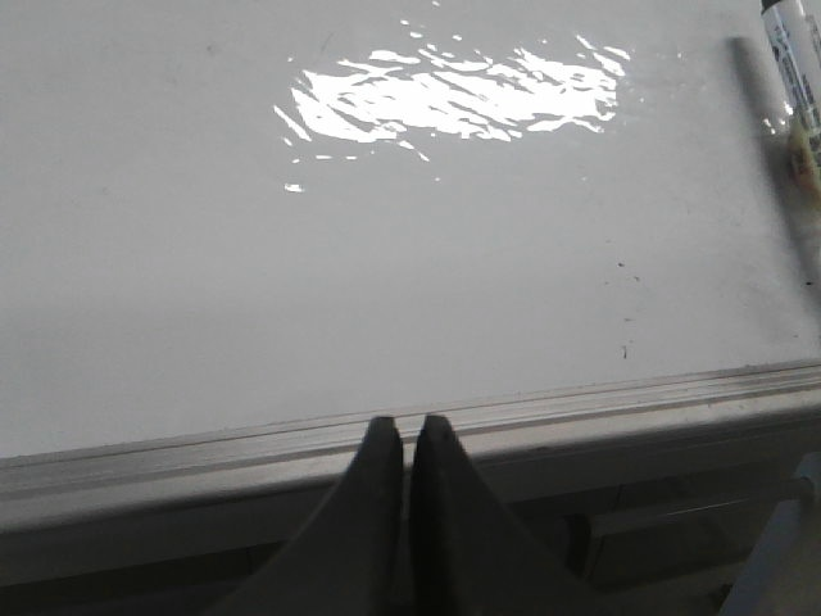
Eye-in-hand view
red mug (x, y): Can't see any red mug.
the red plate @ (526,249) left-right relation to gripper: No red plate in view.
marker visible: True.
